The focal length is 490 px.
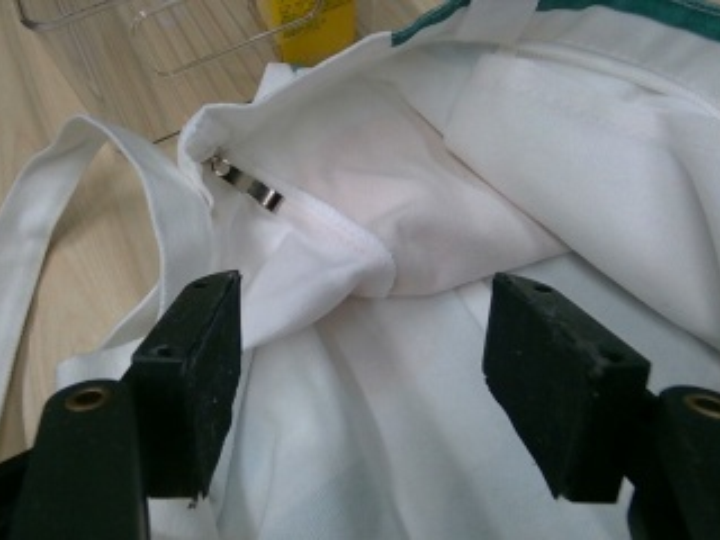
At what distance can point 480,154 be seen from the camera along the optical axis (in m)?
0.205

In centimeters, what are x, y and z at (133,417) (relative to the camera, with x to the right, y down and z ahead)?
(-2.8, 1.9, 5.9)

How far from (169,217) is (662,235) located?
0.548 ft

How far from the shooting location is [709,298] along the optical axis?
0.559 ft

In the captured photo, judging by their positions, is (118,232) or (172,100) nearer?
(118,232)

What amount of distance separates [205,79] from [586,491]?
0.858ft

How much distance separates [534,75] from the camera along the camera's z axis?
0.191 meters

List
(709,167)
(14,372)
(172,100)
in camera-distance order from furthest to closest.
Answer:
(172,100)
(14,372)
(709,167)

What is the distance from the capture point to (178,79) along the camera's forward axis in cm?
26.4

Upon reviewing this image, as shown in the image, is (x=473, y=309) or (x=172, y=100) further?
(x=172, y=100)

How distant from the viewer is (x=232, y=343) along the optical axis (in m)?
0.087

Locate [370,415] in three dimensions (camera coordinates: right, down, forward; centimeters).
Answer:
(0.3, 5.4, 18.3)

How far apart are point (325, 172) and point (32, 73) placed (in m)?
0.202

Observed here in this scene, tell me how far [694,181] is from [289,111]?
14.8 centimetres

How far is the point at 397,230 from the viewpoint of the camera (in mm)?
180

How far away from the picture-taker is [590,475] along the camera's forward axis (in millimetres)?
75

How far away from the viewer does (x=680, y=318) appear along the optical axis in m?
0.182

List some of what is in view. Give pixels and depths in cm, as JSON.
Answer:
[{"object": "metal clip", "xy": [248, 187], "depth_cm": 19.8}]
